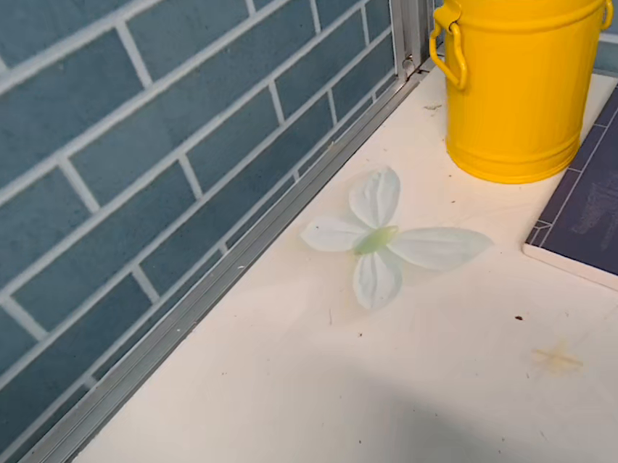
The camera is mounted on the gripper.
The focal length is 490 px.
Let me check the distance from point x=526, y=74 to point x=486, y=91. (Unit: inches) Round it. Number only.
1

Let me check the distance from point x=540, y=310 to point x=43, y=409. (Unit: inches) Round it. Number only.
12

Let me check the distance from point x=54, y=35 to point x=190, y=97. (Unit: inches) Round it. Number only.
3

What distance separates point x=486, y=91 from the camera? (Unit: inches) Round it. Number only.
11

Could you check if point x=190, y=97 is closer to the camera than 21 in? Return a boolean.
True

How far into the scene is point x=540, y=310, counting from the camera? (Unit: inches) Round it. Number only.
10

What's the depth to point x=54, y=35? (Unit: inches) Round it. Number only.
10

